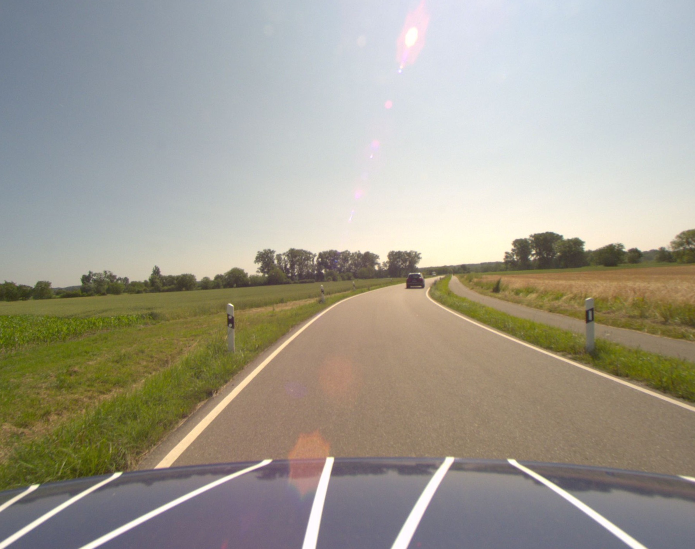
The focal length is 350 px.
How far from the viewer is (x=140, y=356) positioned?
10.8 meters

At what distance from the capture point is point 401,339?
30.7 ft

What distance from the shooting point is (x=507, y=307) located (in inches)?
740

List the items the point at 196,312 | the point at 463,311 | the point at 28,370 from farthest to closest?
the point at 196,312
the point at 463,311
the point at 28,370

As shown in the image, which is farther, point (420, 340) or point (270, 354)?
point (420, 340)

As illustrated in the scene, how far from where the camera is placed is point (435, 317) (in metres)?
13.9

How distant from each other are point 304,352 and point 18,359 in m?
10.2

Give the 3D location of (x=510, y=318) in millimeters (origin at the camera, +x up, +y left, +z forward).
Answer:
(-1690, -6203, 13806)

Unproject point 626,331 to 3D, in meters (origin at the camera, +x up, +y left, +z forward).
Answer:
(-1.68, -8.17, 10.80)

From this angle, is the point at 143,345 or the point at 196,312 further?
the point at 196,312

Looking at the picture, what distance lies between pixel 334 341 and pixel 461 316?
22.7 feet

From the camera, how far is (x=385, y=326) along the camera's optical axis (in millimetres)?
11476

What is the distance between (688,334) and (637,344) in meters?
1.57

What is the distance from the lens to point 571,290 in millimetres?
20571

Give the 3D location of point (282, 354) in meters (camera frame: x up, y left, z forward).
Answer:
(-1.73, 1.42, 7.59)

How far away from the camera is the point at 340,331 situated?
1072 centimetres

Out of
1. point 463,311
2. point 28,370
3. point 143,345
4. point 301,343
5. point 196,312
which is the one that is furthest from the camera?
point 196,312

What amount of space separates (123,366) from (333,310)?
9.16 m

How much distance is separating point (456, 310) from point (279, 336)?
9.57 m

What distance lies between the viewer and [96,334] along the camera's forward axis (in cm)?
1663

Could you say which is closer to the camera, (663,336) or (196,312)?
(663,336)

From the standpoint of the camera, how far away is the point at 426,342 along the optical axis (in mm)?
8863

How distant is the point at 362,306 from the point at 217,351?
1177 cm
